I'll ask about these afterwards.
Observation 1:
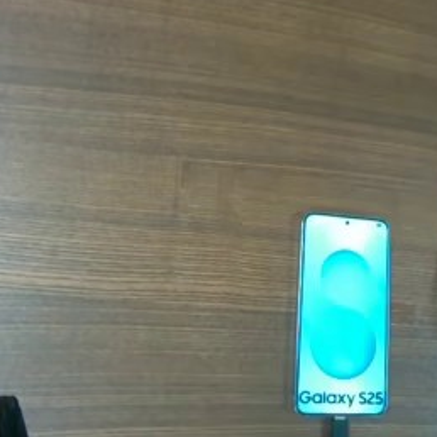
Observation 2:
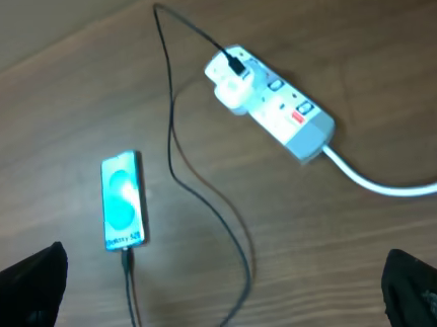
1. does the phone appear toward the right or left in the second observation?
Left.
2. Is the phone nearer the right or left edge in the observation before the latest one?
Right.
